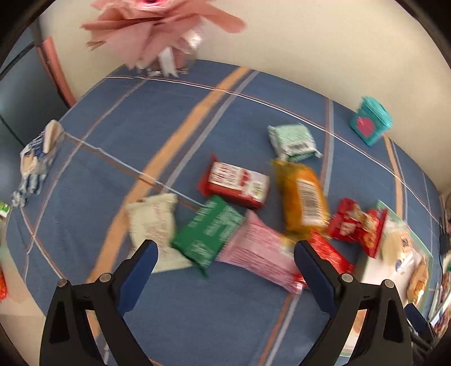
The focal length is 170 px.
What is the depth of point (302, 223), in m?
0.158
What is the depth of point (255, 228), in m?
0.169
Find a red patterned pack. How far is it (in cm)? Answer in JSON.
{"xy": [240, 186], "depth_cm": 19.4}
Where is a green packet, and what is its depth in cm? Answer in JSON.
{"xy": [216, 221], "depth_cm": 17.2}
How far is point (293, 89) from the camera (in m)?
0.328
